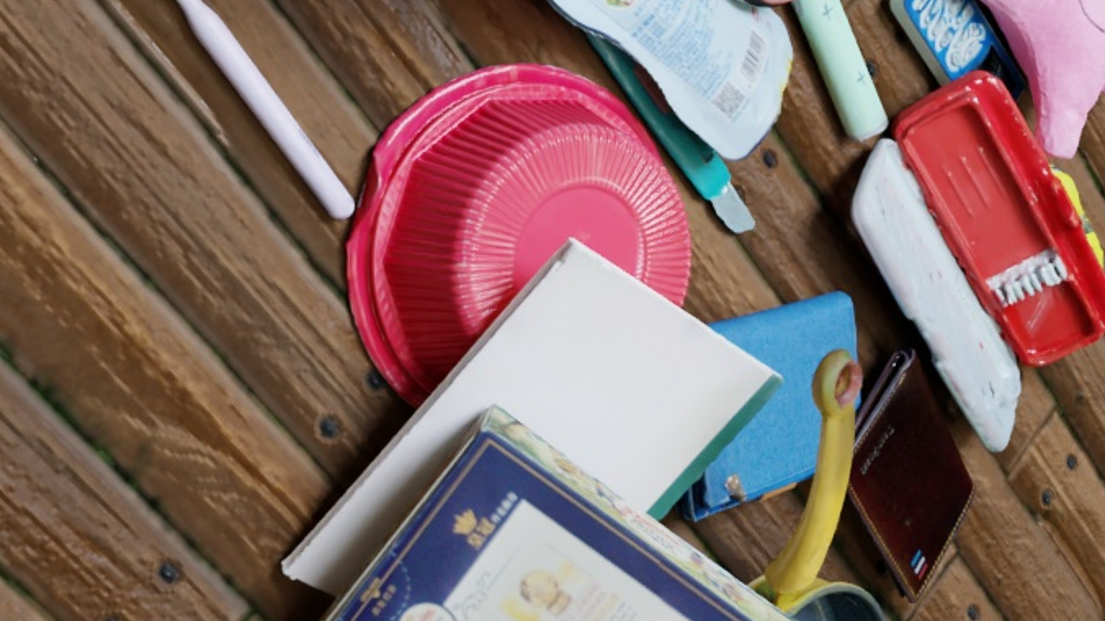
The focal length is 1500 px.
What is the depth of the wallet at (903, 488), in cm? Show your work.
Opposite edges: (902, 348), (916, 600)
Actual span ≈ 15.0 cm
Span in pixels = √((916 − 902)² + (600 − 348)²) = 252 px
Distance = focal length × actual span / span in pixels = 1500 × 15.0 / 252 = 89.3 cm
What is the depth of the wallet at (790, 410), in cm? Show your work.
Opposite edges: (846, 294), (687, 520)
Actual span ≈ 15.5 cm
Span in pixels = √((846 − 687)² + (520 − 294)²) = 276 px
Distance = focal length × actual span / span in pixels = 1500 × 15.5 / 276 = 84.2 cm
